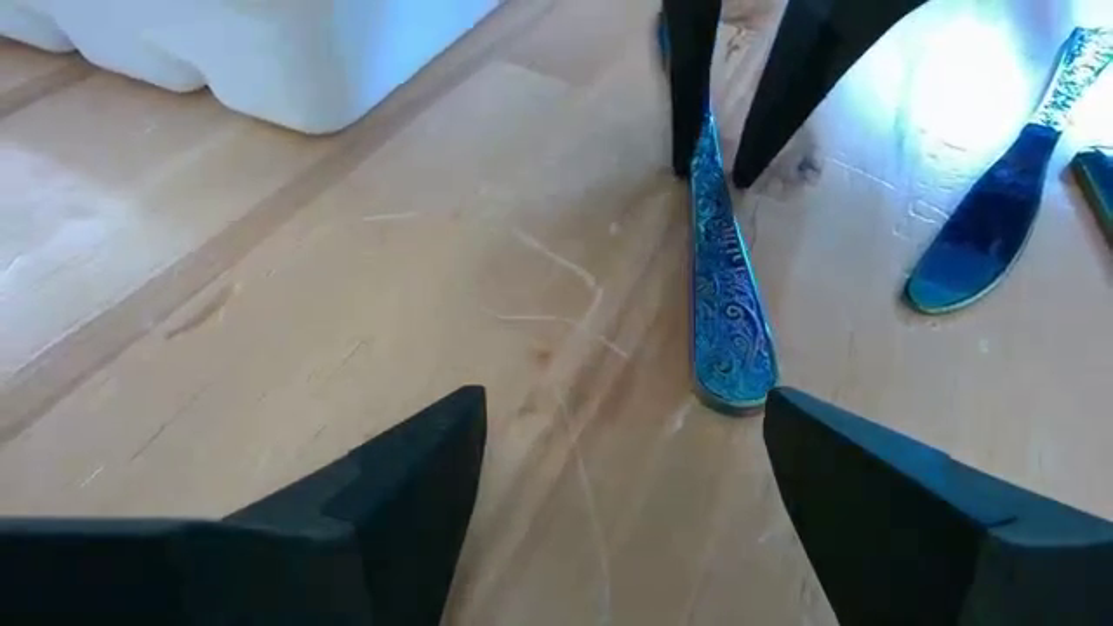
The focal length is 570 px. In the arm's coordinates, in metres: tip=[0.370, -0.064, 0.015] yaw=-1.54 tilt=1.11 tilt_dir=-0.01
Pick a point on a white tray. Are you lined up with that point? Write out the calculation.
White tray: pixel (299, 61)
Spot straight below the gripper: (604, 450)
Gap right in the picture ~ -0.087 m
Gap up in the picture ~ 0.101 m
Picture right, in the arm's axes = (cos(yaw), sin(yaw)) = (cos(-1.54), sin(-1.54)) = (0.031, -1.000)
Picture up, in the arm's axes = (-sin(yaw), cos(yaw)) = (1.000, 0.031)
Move = gap right * picture right + gap up * picture up = -0.087 * (0.031, -1.000) + 0.101 * (1.000, 0.031) = (0.098, 0.090) m
Goal = tip + move = (0.370, -0.064) + (0.098, 0.090) = (0.468, 0.026) m
Length of the move = sqrt(0.098**2 + 0.090**2) = 0.133 m
Lined up (within 0.02 m)? 0.133 >= 0.02, so no
